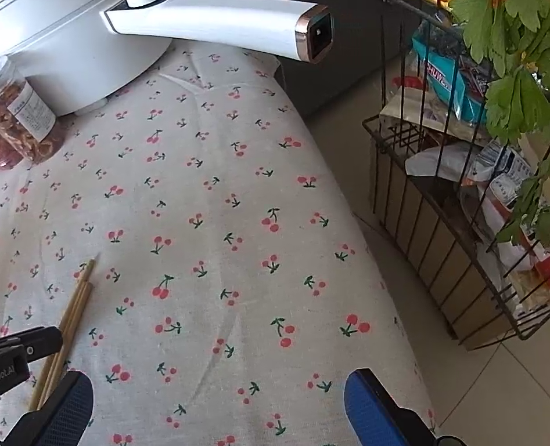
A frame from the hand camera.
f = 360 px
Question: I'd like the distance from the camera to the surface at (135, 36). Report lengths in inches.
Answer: 12.5 in

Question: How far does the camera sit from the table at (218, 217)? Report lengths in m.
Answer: 0.249 m

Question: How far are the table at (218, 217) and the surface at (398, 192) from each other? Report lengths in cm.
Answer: 26.6 cm

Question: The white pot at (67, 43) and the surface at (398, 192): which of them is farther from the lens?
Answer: the surface at (398, 192)

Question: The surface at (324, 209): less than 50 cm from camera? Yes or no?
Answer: yes

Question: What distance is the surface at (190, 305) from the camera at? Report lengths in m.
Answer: 0.217 m

